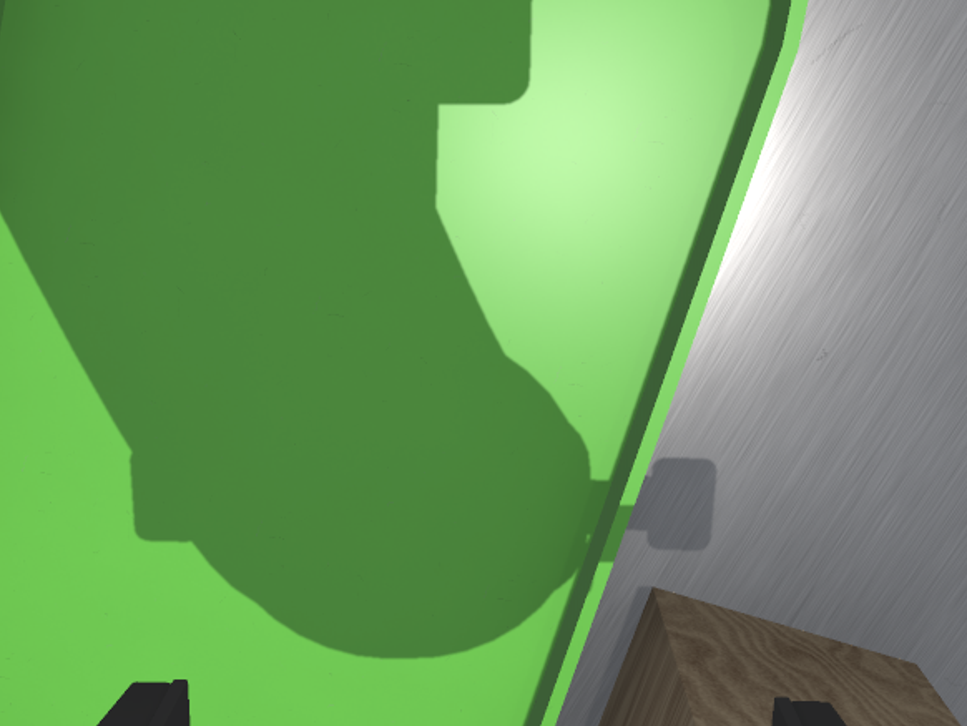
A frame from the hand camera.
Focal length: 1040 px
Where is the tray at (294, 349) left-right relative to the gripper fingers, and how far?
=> 39 millimeters to the left
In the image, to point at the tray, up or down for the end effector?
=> Up
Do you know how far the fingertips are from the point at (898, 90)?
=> About 140 millimeters
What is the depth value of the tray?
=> About 212 millimeters
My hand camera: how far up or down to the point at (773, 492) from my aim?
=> 4 millimeters up
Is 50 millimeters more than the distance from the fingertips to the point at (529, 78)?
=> No
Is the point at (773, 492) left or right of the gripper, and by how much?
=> 61 millimeters to the right
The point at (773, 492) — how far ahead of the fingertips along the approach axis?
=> About 76 millimeters
